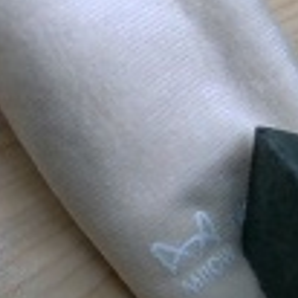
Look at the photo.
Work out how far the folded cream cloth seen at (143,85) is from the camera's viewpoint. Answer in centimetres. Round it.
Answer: 10 centimetres
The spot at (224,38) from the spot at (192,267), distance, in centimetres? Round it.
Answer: 4 centimetres
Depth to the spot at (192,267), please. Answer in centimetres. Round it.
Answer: 10 centimetres
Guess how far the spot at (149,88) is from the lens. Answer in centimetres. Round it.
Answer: 10 centimetres
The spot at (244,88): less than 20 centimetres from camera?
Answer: yes
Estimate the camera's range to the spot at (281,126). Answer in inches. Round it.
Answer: 4 inches
